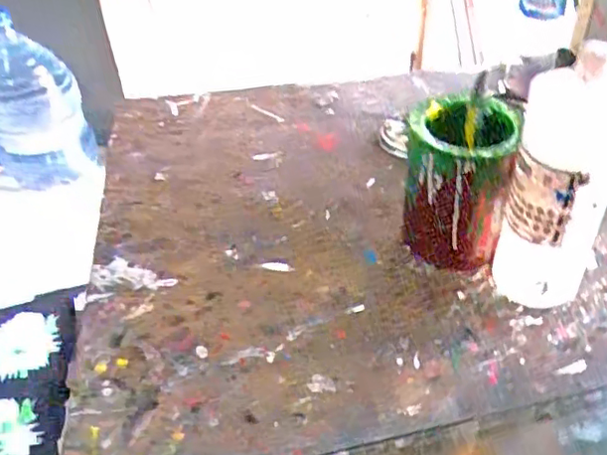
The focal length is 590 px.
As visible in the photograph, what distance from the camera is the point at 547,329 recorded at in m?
0.516

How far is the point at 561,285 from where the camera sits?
0.520 m

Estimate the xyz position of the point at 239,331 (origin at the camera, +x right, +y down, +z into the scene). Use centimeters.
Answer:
(-5.5, 9.4, 54.7)

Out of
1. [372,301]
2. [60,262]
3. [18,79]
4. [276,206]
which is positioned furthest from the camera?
[60,262]

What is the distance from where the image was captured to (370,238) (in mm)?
636

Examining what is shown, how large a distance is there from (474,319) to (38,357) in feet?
3.731

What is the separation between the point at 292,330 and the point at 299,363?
3.5cm

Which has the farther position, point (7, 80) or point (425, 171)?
point (7, 80)

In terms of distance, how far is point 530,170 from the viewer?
1.512 ft

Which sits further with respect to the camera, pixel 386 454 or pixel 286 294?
pixel 286 294

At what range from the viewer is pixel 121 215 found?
68.9cm

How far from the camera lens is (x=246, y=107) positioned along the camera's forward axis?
2.744 ft

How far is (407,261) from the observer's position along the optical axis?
59.2 centimetres

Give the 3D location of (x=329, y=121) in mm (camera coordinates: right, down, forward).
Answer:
(39, -151, 857)

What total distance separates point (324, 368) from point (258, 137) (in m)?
0.377

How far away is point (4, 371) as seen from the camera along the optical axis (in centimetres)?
136.6

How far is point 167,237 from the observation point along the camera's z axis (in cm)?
64.0

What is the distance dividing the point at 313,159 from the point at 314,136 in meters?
0.078

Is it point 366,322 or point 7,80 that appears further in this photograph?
point 7,80

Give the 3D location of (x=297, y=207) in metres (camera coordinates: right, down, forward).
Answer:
(-0.005, -0.023, 0.673)

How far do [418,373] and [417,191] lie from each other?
17.4cm

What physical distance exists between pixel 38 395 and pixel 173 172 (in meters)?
0.809

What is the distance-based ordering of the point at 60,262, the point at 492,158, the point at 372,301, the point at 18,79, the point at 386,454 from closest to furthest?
1. the point at 386,454
2. the point at 492,158
3. the point at 372,301
4. the point at 18,79
5. the point at 60,262
